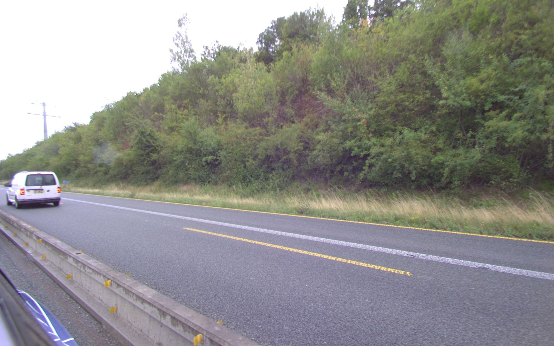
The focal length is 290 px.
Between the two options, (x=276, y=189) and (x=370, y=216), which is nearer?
(x=370, y=216)

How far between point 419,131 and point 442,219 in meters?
6.22

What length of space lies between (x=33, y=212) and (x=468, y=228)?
652 inches

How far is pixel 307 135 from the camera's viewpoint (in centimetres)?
1561

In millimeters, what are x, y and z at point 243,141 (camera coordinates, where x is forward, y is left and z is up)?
(17749, 1797, 1830)

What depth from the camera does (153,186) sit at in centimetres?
2508

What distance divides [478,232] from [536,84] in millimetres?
5997

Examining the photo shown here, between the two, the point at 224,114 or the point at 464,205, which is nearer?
the point at 464,205

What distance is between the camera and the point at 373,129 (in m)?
12.6

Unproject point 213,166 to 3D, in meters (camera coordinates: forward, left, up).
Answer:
(20.86, 4.28, 0.42)

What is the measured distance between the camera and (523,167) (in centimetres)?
930

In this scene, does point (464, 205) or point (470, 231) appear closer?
point (470, 231)

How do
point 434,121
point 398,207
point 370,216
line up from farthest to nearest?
point 434,121 → point 398,207 → point 370,216

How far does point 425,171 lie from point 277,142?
759 cm

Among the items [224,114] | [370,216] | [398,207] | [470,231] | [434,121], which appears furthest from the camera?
[224,114]

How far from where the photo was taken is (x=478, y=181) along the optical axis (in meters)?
10.6

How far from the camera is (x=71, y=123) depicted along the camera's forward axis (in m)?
67.0

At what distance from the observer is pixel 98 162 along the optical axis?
34261 mm

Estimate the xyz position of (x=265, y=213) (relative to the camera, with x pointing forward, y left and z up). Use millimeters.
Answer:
(10875, 262, -1531)

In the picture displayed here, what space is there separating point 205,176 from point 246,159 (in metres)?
5.09

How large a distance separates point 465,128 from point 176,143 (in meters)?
19.3

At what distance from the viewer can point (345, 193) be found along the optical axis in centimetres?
1298

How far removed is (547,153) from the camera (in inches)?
393
